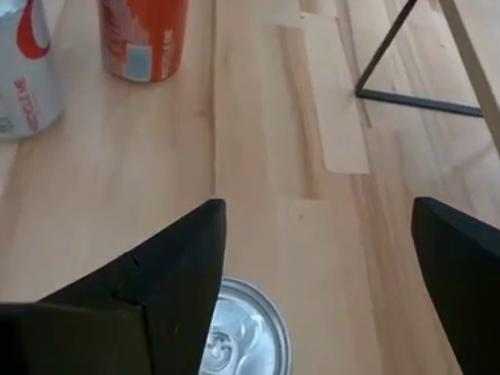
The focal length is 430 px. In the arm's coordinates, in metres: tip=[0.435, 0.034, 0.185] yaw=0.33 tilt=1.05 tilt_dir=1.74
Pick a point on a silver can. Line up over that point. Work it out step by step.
Silver can: at (248, 347)
Where the gripper would land: (261, 303)
Error right in the image ≈ -0.005 m
Error up in the image ≈ -0.016 m
Image right, in the arm's axes = (cos(yaw), sin(yaw)) = (cos(0.33), sin(0.33)) = (0.946, 0.324)
Image up, in the arm's axes = (-sin(yaw), cos(yaw)) = (-0.324, 0.946)
Move = error right × image right + error up × image up = -0.005 × (0.946, 0.324) + (-0.016) × (-0.324, 0.946) = (0.000, -0.017) m
New position = tip + move = (0.435, 0.034) + (0.000, -0.017) = (0.435, 0.017) m
Distance to move = √(0.000² + (-0.017)²) = 0.017 m
Lined up already (within 0.02 m)? 0.017 < 0.02, so yes
